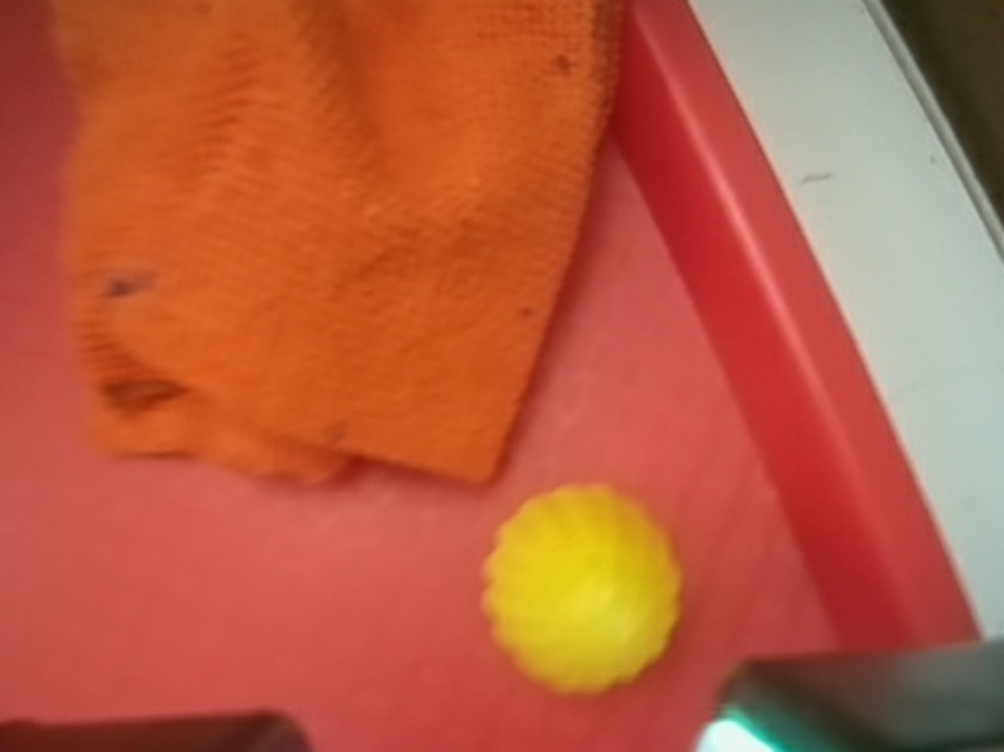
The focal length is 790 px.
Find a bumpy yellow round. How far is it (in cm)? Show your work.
Location: (584, 588)
Endpoints: (510, 516), (655, 661)
Size in the image = sqrt((655 - 510)^2 + (661 - 516)^2) = 205 px
Real size ≈ 3.3 cm
Distance from the camera = focal length * real size / size in the image = 790 * 3.3 / 205 = 12.7 cm
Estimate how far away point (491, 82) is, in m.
0.110
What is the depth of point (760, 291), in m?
0.123
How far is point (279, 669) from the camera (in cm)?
13.7
